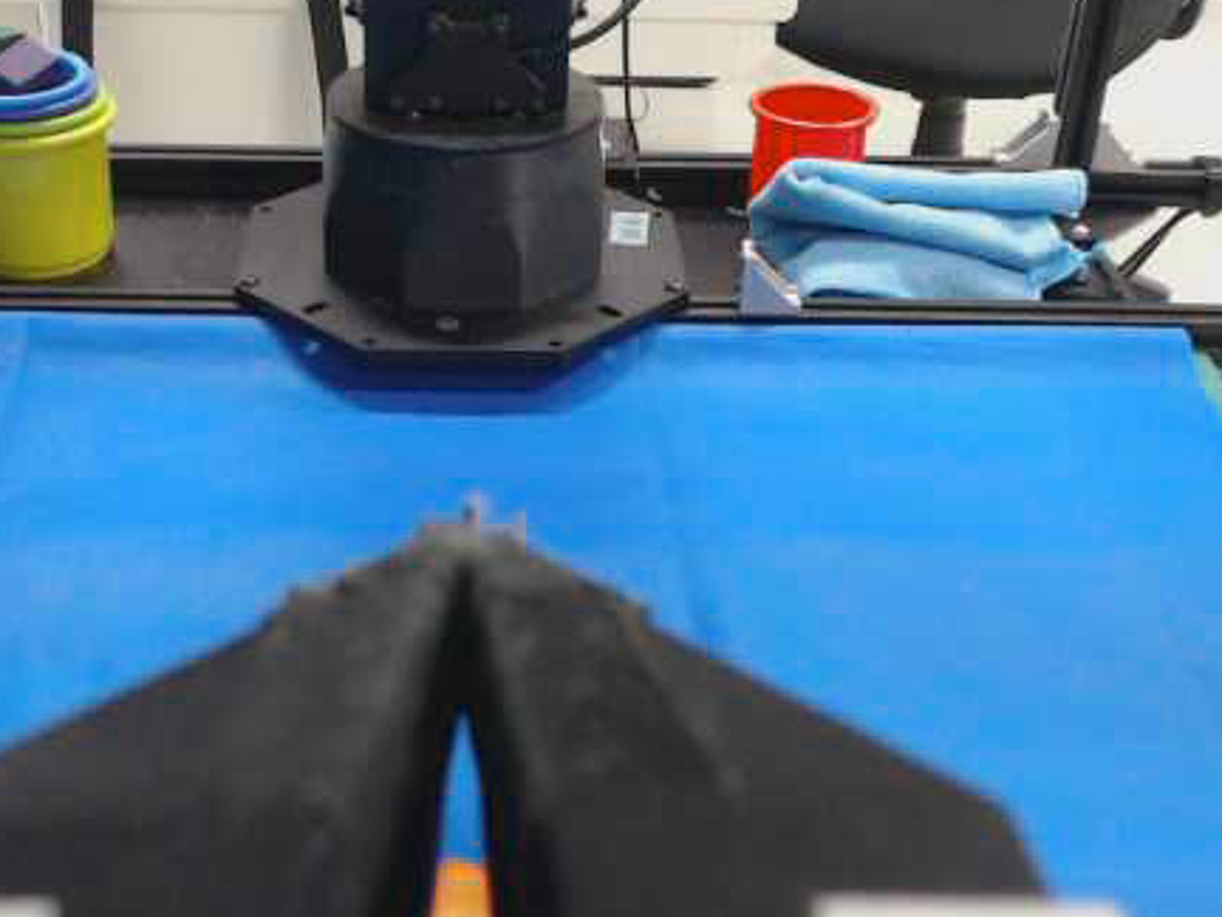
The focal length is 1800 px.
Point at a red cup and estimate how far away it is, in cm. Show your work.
Location: (810, 131)
Opposite edges: (754, 143), (875, 102)
Size in the image = √((875 - 754)² + (143 - 102)²) = 128 px
Real size ≈ 6.2 cm
Depth = focal length · real size / size in the image = 1800 · 6.2 / 128 = 87.2 cm
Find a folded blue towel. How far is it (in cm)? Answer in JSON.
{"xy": [909, 227], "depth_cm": 83.8}
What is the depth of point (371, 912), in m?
0.079
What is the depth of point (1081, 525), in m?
0.675
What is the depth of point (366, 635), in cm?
9.3
